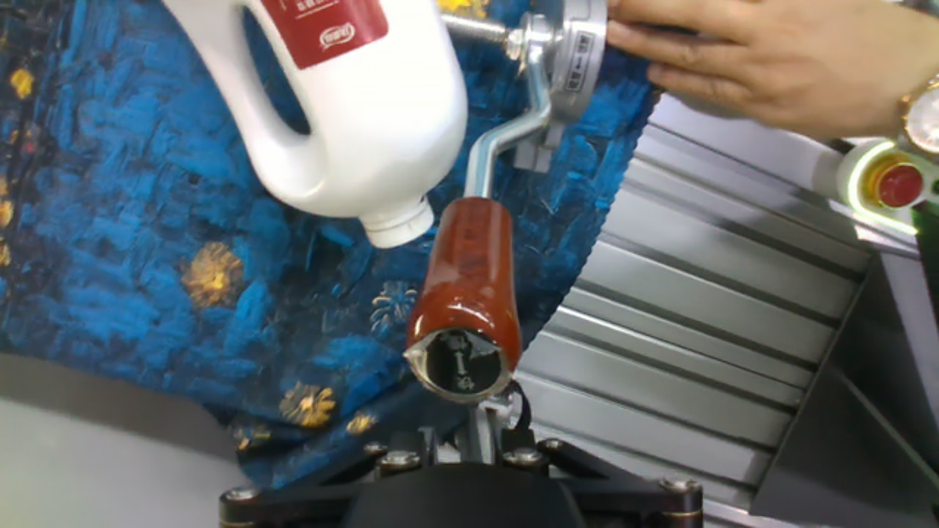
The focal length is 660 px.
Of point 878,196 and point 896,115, point 878,196 is lower.
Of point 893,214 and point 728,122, point 728,122 is lower.
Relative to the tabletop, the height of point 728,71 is 6.2cm.
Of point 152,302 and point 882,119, point 152,302 is lower.
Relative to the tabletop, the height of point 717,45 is 5.9cm.
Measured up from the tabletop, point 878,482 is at 0.0cm.
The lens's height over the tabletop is 44.3cm.
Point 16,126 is 2.1cm above the tabletop.
